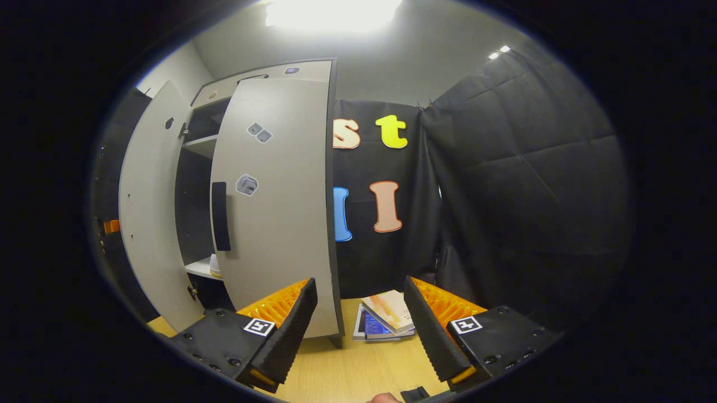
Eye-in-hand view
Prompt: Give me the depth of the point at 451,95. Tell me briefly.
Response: Somewhere near 74.6 cm.

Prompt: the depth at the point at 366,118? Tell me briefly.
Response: Maybe 101.6 cm.

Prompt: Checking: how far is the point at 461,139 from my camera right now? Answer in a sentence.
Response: It's 72.4 cm away.

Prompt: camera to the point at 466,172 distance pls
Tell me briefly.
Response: Close to 72.0 cm.

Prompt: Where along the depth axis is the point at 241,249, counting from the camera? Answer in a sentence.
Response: The camera is 31.0 cm from the point at 241,249.

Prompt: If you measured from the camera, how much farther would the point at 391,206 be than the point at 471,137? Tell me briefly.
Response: 32.1 cm farther.

